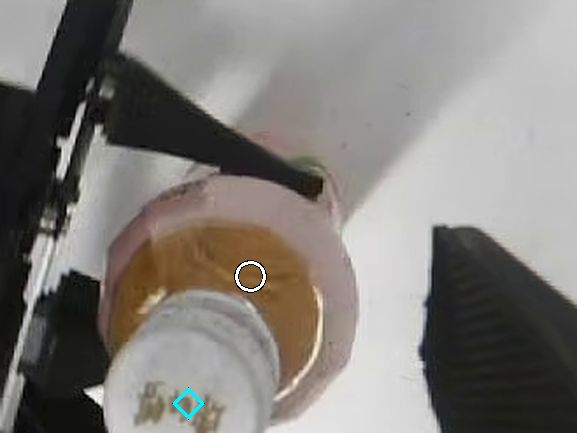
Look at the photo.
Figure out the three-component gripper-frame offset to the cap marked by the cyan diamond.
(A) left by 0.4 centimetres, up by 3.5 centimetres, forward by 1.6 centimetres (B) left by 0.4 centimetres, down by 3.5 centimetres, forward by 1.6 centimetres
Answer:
(B) left by 0.4 centimetres, down by 3.5 centimetres, forward by 1.6 centimetres
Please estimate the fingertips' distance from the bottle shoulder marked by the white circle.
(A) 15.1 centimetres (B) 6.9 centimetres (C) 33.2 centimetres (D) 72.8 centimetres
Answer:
(B) 6.9 centimetres
